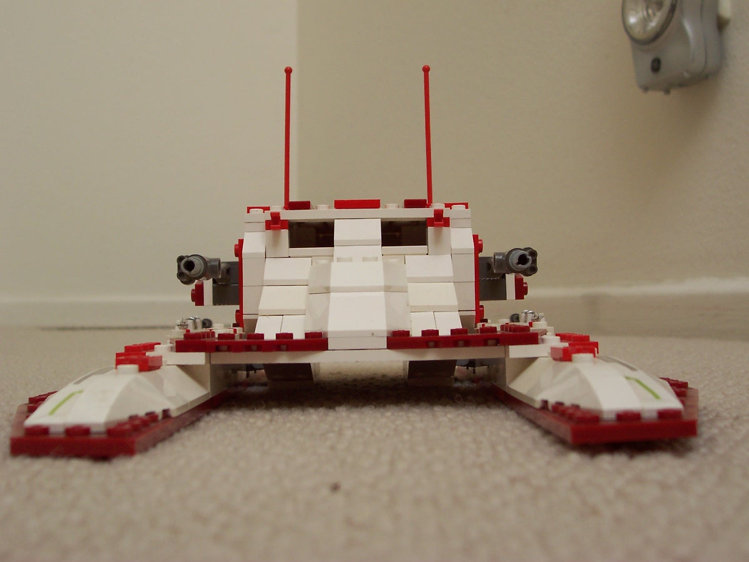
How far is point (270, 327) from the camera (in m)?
0.310
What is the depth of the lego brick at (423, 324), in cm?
31.5
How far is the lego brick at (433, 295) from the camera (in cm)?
33.1
